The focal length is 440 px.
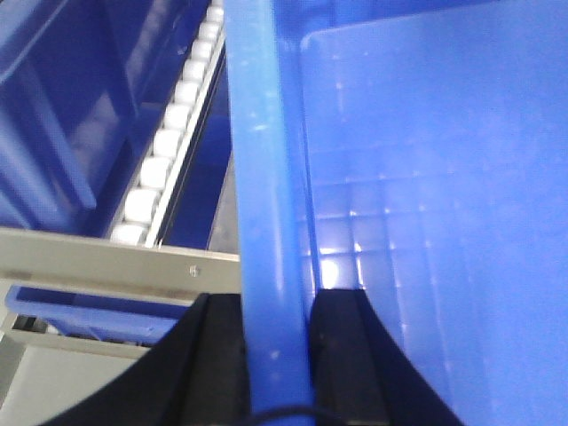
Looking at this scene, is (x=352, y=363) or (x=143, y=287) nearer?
(x=352, y=363)

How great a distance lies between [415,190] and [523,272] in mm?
75

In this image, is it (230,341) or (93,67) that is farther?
(93,67)

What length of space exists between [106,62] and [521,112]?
1.018 feet

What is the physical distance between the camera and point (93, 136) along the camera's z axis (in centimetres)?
36.9

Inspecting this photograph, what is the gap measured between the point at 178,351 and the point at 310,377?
0.027 metres

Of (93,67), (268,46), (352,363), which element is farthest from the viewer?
(93,67)

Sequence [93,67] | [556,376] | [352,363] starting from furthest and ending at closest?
[93,67], [556,376], [352,363]

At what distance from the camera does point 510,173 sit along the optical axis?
0.883 ft

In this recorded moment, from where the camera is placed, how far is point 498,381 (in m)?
0.237

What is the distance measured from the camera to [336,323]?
0.091 meters

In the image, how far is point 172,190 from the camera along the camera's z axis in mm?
398

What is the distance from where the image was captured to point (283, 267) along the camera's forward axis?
4.12 inches

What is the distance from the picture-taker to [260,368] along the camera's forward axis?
9.0 cm

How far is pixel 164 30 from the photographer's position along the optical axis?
1.571 ft

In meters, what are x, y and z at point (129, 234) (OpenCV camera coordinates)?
(-0.121, 0.035, 0.368)

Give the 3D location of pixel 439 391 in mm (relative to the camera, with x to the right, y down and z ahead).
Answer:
(87, 105, 233)

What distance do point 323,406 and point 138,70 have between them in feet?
1.354

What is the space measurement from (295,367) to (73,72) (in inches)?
11.34

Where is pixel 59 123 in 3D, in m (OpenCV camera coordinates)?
(-0.144, -0.047, 0.297)

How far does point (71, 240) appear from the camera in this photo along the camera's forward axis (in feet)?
1.127

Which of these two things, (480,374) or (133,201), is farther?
(133,201)

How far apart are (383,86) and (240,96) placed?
19.3cm
